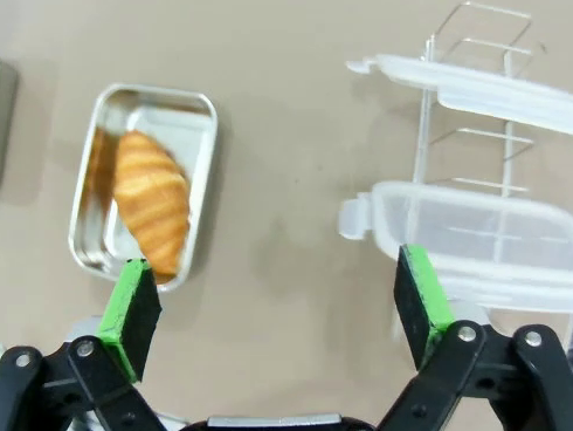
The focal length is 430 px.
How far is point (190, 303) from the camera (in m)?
0.415
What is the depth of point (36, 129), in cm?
46.5
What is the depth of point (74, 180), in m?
0.450
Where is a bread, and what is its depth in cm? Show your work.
Pixel: (150, 186)
Edges: (117, 204), (187, 204)
Apparent size = 187 − 117 = 70 px
Real size ≈ 6.8 cm
Distance = focal length × real size / apparent size = 430 × 6.8 / 70 = 41.8 cm
